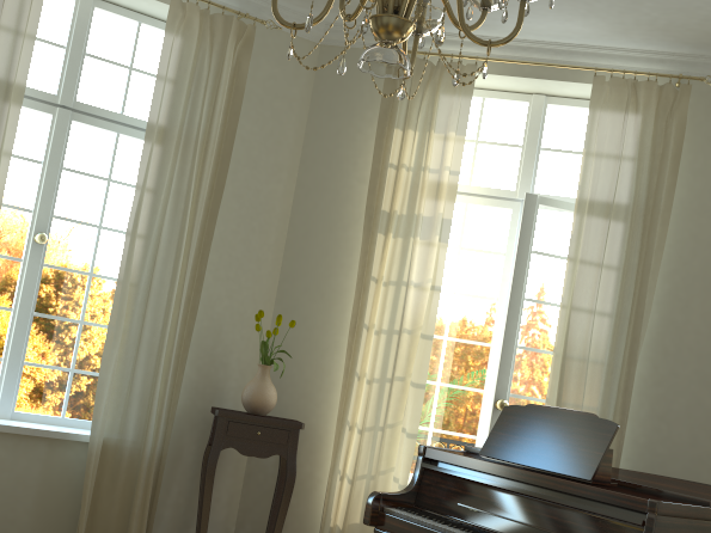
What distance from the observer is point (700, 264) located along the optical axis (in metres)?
6.11

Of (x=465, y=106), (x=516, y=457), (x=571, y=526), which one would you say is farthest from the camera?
(x=465, y=106)

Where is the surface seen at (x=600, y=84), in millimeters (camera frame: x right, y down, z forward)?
(1431, -1064, 6210)

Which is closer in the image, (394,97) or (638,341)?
(638,341)

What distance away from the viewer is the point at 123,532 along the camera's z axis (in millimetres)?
5928

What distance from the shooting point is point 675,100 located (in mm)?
6100

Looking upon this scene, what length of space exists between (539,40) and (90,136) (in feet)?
9.02

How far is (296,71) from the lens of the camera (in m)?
6.72

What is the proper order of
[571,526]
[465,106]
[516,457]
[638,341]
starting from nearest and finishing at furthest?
[571,526], [516,457], [638,341], [465,106]

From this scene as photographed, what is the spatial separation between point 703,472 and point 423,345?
172 cm

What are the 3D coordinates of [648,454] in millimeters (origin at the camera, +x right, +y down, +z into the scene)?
(1665, 1071, 6019)

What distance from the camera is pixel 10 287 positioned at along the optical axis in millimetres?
6075

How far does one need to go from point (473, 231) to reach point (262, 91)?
1.59m

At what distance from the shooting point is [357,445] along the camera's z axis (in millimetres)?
6155

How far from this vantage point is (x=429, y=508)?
16.2ft

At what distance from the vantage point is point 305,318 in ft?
21.5

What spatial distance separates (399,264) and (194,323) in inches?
49.5

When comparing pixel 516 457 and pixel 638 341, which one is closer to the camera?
pixel 516 457

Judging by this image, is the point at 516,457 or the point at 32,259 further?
the point at 32,259

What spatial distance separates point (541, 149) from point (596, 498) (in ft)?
10.2

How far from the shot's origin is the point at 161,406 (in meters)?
6.01

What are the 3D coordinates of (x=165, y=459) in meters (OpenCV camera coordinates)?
(-1.08, 1.10, 6.03)

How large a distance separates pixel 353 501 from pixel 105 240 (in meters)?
2.14
